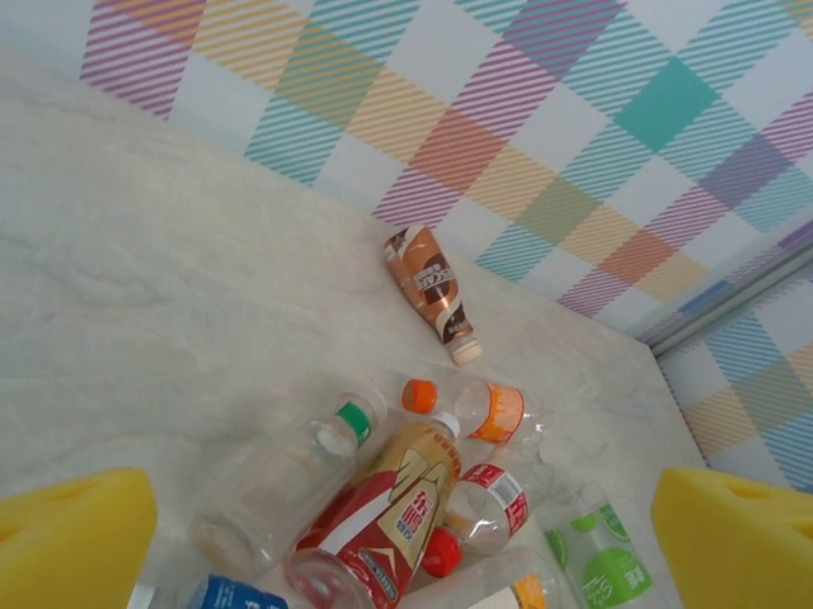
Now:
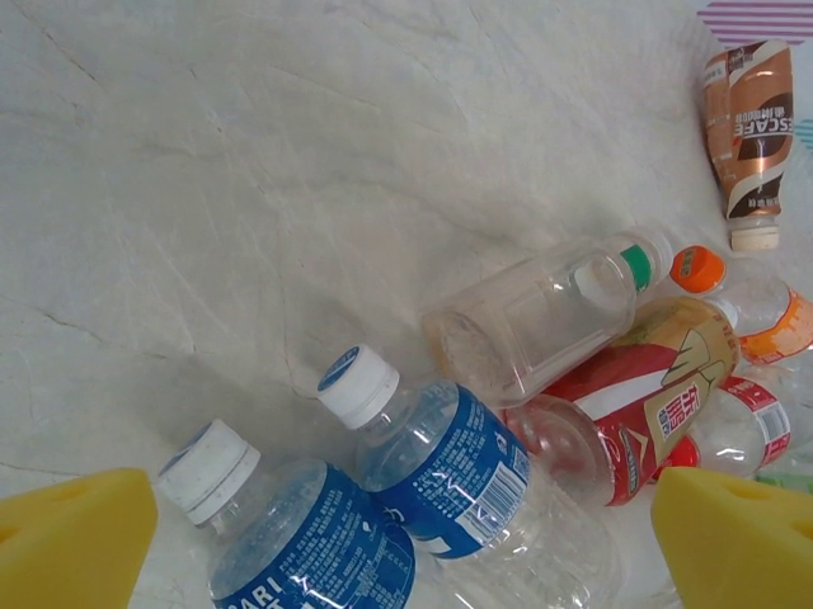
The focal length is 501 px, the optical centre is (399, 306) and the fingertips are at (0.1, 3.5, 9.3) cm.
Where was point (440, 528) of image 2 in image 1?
out of view
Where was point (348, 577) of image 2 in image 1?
out of view
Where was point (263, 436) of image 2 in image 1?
out of view
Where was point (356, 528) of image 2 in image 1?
out of view
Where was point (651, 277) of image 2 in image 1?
[369, 420]
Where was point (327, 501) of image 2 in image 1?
out of view
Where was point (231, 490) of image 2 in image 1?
out of view
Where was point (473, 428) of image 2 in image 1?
[221, 606]
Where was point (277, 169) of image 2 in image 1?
[18, 459]
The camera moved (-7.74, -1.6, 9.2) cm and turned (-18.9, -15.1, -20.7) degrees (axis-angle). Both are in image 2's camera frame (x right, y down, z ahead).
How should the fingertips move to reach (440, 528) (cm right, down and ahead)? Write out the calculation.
Same point in image 1: out of view, so can't triangulate
Estimated depth ≈ 19.1 cm
Right of the camera = (x - centre x) * depth / focal length = (440 - 399) * 19.1 / 501 = 1.6 cm
Down from the camera = (y - centre y) * depth / focal length = (528 - 306) * 19.1 / 501 = 8.5 cm
From the fingertips = (right, down, depth) - fingertips = (1.6, 8.5, 19.1) - (0.1, 3.5, 9.3) = (1.5, 5.0, 9.8) cm
Between the fingers? no
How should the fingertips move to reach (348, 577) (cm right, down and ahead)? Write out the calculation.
Same point in image 1: out of view, so can't triangulate
Estimated depth ≈ 16.0 cm
Right of the camera = (x - centre x) * depth / focal length = (348 - 399) * 16.0 / 501 = -1.6 cm
Down from the camera = (y - centre y) * depth / focal length = (577 - 306) * 16.0 / 501 = 8.7 cm
From the fingertips = (right, down, depth) - fingertips = (-1.6, 8.7, 16.0) - (0.1, 3.5, 9.3) = (-1.7, 5.2, 6.7) cm
Between the fingers? no
